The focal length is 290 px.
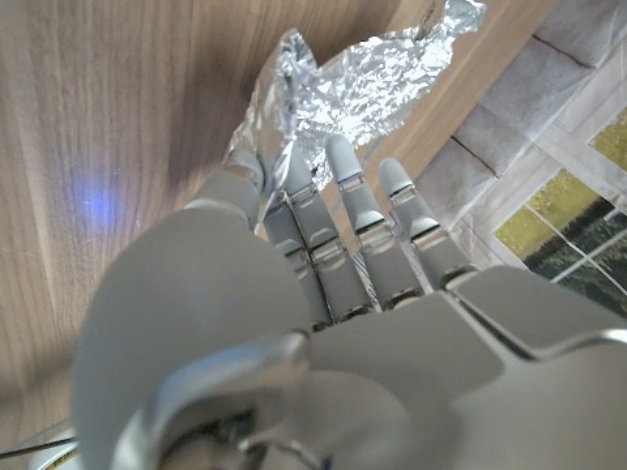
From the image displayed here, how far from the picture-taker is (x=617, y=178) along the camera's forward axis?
1.423 ft

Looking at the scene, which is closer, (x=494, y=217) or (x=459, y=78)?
(x=459, y=78)

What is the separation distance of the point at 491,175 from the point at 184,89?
0.560 metres

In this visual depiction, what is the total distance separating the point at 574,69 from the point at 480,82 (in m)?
0.130

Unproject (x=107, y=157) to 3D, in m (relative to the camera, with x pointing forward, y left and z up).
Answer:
(0.203, 0.139, 0.048)

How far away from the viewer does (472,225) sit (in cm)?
60.3

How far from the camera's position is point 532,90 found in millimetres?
490

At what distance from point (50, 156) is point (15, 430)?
41.0cm

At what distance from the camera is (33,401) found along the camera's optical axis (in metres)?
0.361

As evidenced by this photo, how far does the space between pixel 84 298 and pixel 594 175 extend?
27.77 inches

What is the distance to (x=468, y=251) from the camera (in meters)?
0.619

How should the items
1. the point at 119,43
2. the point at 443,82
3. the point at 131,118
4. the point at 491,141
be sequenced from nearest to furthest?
the point at 119,43 → the point at 131,118 → the point at 443,82 → the point at 491,141

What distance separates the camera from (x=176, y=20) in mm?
171

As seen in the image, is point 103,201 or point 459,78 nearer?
point 103,201

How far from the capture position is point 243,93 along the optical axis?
0.230 m

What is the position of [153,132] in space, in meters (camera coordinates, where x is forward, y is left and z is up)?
(0.210, 0.112, 0.066)

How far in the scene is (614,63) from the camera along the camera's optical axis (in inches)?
16.26

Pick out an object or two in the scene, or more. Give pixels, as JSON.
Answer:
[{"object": "crinkled sheet", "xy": [361, 78]}]
